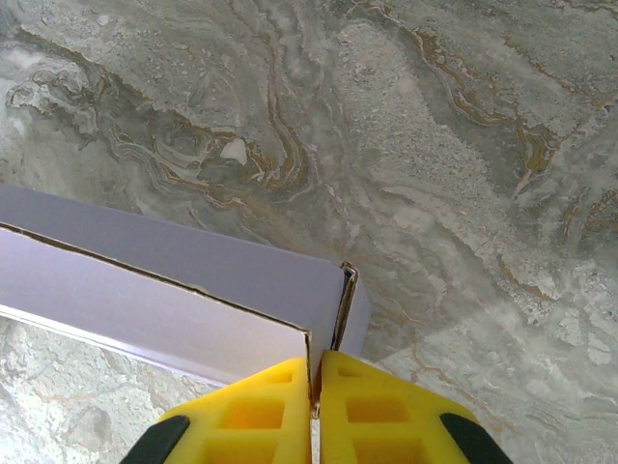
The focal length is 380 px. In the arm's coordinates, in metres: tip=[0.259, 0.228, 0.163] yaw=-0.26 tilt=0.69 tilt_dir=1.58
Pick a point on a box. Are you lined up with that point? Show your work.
Box: pixel (193, 280)
Spot straight below the gripper: (364, 339)
Offset right in the picture ≈ -0.030 m
Offset up in the picture ≈ 0.024 m
Picture right, in the arm's axes = (cos(yaw), sin(yaw)) = (cos(-0.26), sin(-0.26)) = (0.966, -0.257)
Picture up, in the arm's axes = (-sin(yaw), cos(yaw)) = (0.257, 0.966)
Move = offset right × picture right + offset up × picture up = -0.030 × (0.966, -0.257) + 0.024 × (0.257, 0.966) = (-0.023, 0.031) m
New position = tip + move = (0.259, 0.228) + (-0.023, 0.031) = (0.236, 0.259) m
Distance to move = √((-0.023)² + 0.031²) = 0.039 m
Lined up (within 0.02 m)? 0.039 ≥ 0.02, so no
